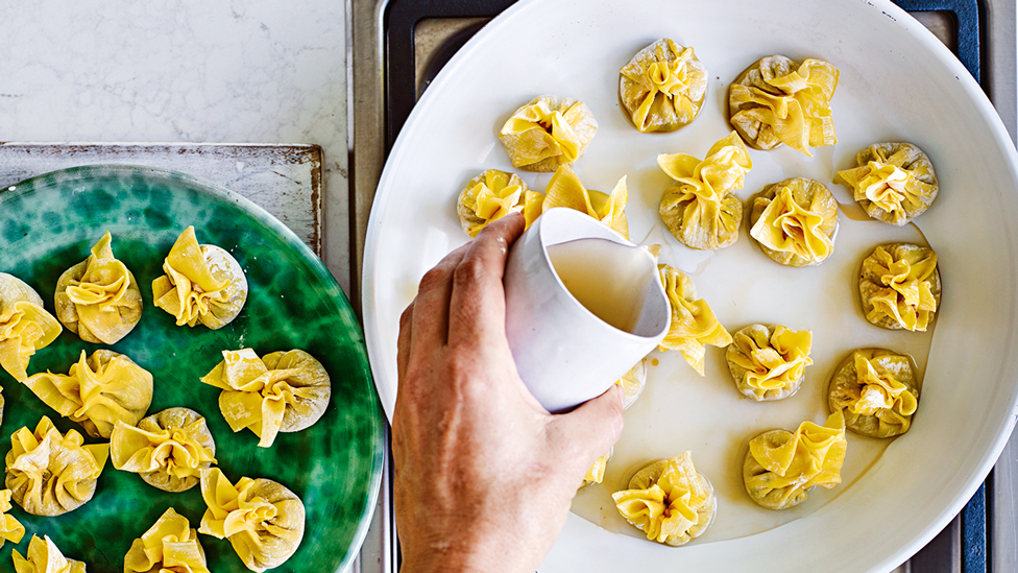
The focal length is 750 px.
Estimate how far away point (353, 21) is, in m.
0.379
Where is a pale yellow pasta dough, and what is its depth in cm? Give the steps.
Position in the image: (97, 391)
Edge pixels: (24, 383), (151, 392)
Span in pixels = √((151 − 24)² + (392 − 383)²) = 127 px
Physical span ≈ 6.0 cm
Depth = focal length × physical span ÷ span in pixels = 750 × 6.0 ÷ 127 = 35.4 cm
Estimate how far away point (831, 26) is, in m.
0.353
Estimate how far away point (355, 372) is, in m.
0.348
